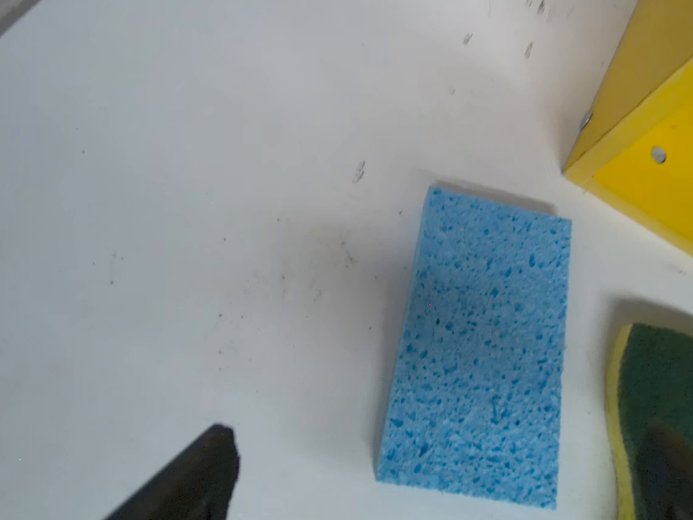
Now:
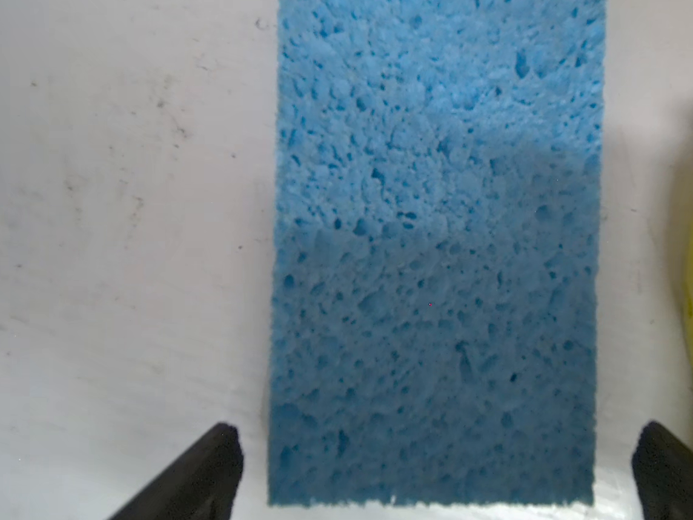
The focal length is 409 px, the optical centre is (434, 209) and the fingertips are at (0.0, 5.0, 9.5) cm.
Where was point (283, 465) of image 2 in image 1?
[389, 457]
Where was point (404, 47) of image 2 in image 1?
[479, 242]
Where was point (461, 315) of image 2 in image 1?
[493, 382]
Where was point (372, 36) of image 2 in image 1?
[465, 234]
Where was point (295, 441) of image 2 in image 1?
[398, 443]
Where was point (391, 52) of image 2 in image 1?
[473, 243]
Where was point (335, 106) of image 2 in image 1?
[444, 263]
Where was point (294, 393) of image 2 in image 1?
[402, 412]
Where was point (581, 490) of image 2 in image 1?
[549, 499]
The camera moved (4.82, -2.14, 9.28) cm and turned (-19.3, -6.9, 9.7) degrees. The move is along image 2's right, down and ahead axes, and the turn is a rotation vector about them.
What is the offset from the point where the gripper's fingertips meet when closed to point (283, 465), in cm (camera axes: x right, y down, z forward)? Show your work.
Same point in image 1: (389, 457)
Lens distortion: small
With the camera's turn undone = (389, 457) rotated by (19.3, 6.9, -9.7) degrees = (467, 295)
Disparity in x = 467 - 283 = 184 px
Pixels from centre = 467 - 434 = 33 px
Depth = (focal length * move right - pixels from centre * move ahead) / disparity = (409 * 4.82 - 33 * 9.28) / 184 = (1971.38 - 306.24) / 184 = 1665.14 / 184 = 9.0 cm
Right of the camera ≈ -3.3 cm
Down from the camera ≈ 5.3 cm
From the fingertips = (right, down, depth) - fingertips = (-3.3, 5.3, 9.0) - (0.0, 5.0, 9.5) = (-3.3, 0.3, -0.5) cm
Between the fingers? maybe
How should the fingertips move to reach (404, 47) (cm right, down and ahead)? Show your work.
Same point in image 1: (479, 242)
Lens distortion: small
With the camera's turn undone = (479, 242) rotated by (19.3, 6.9, -9.7) degrees = (526, 88)
Disparity in x = 526 - 404 = 122 px
Pixels from centre = 526 - 434 = 92 px
Depth = (focal length * move right - pixels from centre * move ahead) / disparity = (409 * 4.82 - 92 * 9.28) / 122 = (1971.38 - 853.76) / 122 = 1117.62 / 122 = 9.2 cm
Right of the camera ≈ -0.7 cm
Down from the camera ≈ -3.4 cm
From the fingertips = (right, down, depth) - fingertips = (-0.7, -3.4, 9.2) - (0.0, 5.0, 9.5) = (-0.7, -8.4, -0.3) cm
Between the fingers? no
